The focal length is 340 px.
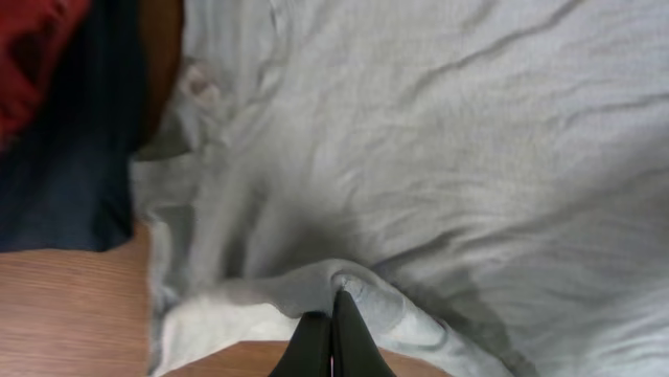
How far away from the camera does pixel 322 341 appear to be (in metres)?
0.067

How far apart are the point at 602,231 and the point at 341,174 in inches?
8.61

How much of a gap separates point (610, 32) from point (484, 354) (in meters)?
0.282

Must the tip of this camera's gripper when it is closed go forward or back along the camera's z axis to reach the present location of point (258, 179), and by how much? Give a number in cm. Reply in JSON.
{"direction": "forward", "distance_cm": 13.8}

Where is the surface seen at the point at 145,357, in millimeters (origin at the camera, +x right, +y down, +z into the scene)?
(-124, 111, 221)

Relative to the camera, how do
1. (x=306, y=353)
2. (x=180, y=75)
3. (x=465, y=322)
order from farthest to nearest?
(x=465, y=322)
(x=180, y=75)
(x=306, y=353)

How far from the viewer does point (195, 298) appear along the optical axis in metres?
0.220

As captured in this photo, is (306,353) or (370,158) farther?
(370,158)

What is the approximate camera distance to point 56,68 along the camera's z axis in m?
0.176

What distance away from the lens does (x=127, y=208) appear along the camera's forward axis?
20.4 centimetres

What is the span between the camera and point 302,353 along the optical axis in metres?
0.062

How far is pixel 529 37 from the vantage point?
26.9cm

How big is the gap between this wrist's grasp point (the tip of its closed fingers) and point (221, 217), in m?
0.154

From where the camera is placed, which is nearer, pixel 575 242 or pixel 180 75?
pixel 180 75

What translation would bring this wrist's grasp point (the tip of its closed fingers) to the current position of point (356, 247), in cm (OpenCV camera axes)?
(1.7, 0.8, 14.7)

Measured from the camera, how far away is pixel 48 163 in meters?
0.172

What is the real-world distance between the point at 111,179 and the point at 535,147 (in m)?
0.298

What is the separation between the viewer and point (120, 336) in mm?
220

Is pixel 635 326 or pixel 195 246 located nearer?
pixel 195 246

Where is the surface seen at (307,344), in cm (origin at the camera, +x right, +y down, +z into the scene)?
(-0.5, 3.0, 6.6)

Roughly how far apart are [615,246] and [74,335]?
402 mm

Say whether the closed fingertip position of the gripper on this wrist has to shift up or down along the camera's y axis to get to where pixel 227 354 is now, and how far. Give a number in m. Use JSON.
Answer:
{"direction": "down", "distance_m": 0.078}

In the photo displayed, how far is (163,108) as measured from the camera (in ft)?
0.742

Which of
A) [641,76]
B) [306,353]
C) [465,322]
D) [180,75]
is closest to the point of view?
[306,353]

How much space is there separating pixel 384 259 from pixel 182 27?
0.214 meters

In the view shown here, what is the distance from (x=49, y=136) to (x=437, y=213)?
24.1 centimetres

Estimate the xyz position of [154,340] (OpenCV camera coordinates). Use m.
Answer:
(-0.119, 0.100, 0.221)
